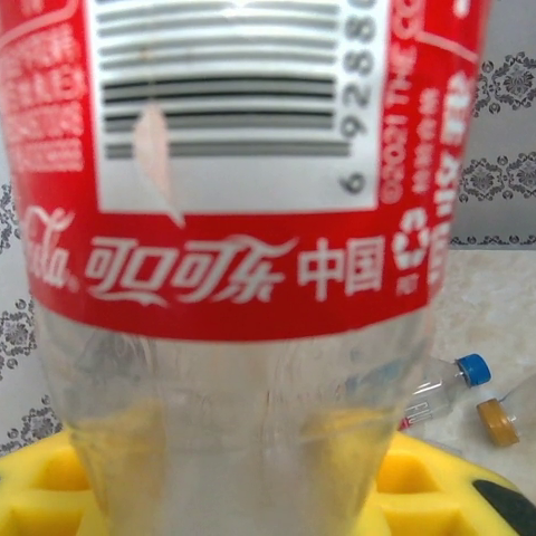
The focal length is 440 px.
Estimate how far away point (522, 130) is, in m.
0.566
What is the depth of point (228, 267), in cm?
5.3
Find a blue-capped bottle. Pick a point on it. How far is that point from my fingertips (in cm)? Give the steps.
Where the fingertips would meet: pixel (234, 431), depth: about 9.4 cm
Blue-capped bottle: pixel (447, 380), depth: about 43.9 cm
Ahead = object depth - fingertip depth = 43.9 - 9.4 = 34.5 cm
Right of the fingertips: about 21.7 cm
Down from the fingertips: about 7.5 cm
Straight-line distance = sqrt(ahead^2 + right^2 + down^2) = sqrt(34.5^2 + 21.7^2 + 7.5^2) = 41.4 cm
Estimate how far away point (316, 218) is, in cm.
5.4
